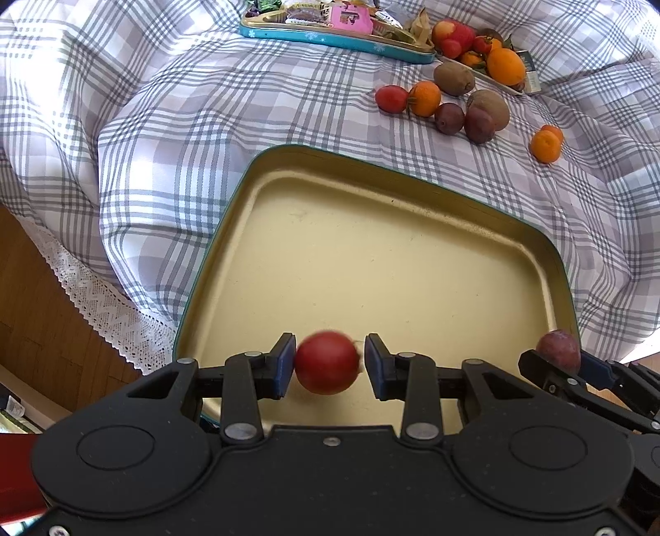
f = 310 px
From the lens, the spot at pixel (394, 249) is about 9.7 inches away.
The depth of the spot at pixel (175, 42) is 12.2 inches.
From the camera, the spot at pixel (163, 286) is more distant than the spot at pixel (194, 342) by 1.4 inches.
